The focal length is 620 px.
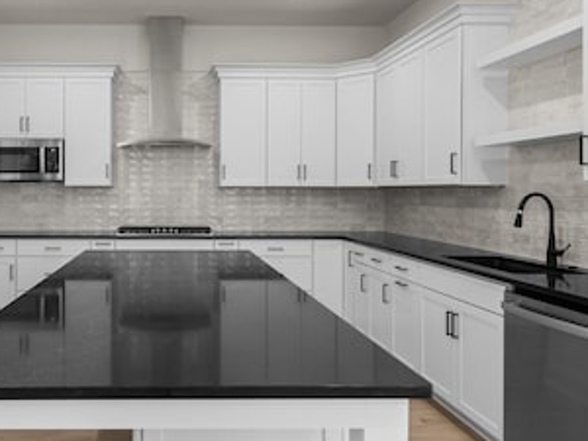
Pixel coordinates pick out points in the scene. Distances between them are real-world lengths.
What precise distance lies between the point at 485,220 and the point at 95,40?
12.6ft

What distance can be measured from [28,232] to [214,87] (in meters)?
2.29

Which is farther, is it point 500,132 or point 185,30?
point 185,30

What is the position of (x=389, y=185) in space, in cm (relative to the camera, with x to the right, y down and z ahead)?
(73, -29, 534)

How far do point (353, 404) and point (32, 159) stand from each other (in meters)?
4.82

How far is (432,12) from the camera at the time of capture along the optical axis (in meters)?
5.31

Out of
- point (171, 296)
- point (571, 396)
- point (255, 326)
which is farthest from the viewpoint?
point (571, 396)

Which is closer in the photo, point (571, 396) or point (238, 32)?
point (571, 396)

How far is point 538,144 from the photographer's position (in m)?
3.91

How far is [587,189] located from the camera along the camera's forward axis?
3.53 metres

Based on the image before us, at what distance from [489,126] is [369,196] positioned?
2.24m

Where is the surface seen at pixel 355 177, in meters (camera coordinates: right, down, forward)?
(0.51, -0.39, 5.78)

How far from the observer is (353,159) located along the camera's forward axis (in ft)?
19.0

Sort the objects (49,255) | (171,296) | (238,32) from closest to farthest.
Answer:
(171,296), (49,255), (238,32)

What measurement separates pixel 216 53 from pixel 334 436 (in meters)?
4.95

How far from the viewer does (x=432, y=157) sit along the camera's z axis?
4604mm

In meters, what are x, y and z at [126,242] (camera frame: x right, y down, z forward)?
(-1.50, 0.20, 5.32)

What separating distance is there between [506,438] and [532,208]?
1402mm

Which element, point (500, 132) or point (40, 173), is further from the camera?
point (40, 173)

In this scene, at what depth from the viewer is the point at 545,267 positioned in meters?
3.67

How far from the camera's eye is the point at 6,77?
17.3ft

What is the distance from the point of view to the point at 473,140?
4.20 m

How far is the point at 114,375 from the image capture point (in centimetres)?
117
